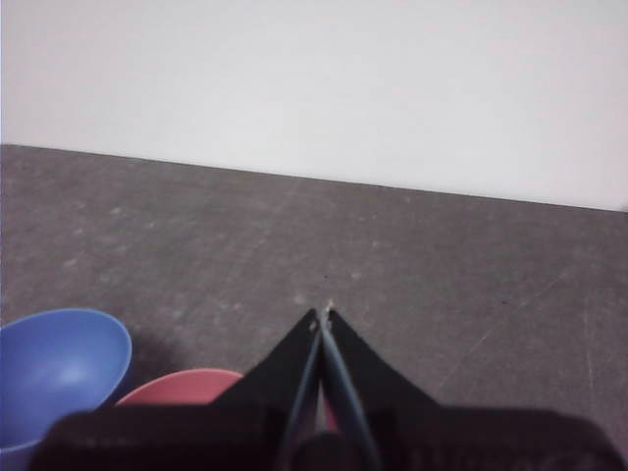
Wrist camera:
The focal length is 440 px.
> If I'm looking through this camera, how far away is the spot at pixel (598, 295)? Use m. Format: JSON
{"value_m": 0.558}
> farther from camera: the spot at pixel (4, 208) or the spot at pixel (98, 351)? Format: JSON
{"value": "spot at pixel (4, 208)"}
> Which is further off, the spot at pixel (423, 360) or the spot at pixel (543, 230)? Format: JSON
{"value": "spot at pixel (543, 230)"}
> What is the distance between the camera and the spot at pixel (598, 318)? Use m. Format: JSON
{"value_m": 0.524}
> Looking at this photo, what's the depth of the spot at pixel (569, 383)? Use m. Format: JSON
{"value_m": 0.446}
> Tell me how far it is between the spot at pixel (4, 208) and the spot at pixel (598, 318). Use m. Format: JSON
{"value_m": 0.864}
> Checking: how far is the spot at pixel (423, 360) from the spot at pixel (569, 383)? Use m. Format: JSON
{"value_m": 0.144}
> What's the length of the vector from the spot at pixel (598, 295) to the spot at pixel (543, 230)? Use m. Format: JSON
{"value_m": 0.154}
